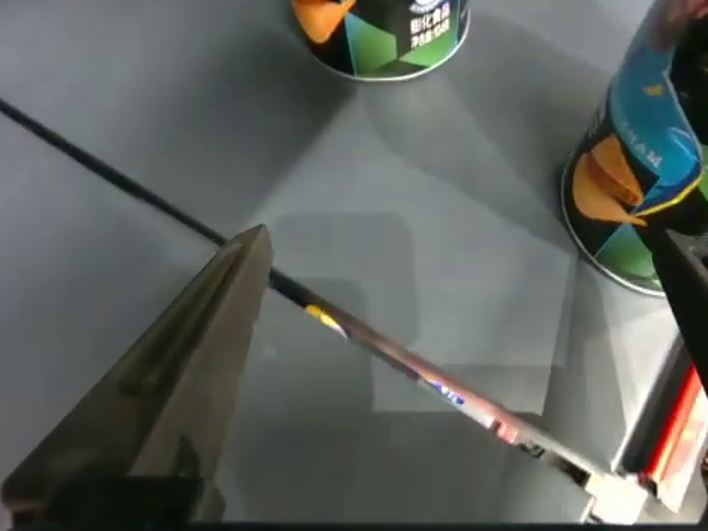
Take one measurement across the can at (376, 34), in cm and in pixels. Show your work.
Real span ≈ 6.1 cm
Endpoints: (301, 34), (465, 34)
Span in the image = 465 − 301 = 164 px
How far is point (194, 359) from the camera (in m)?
0.082
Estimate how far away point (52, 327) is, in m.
0.157
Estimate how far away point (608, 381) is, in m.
0.146
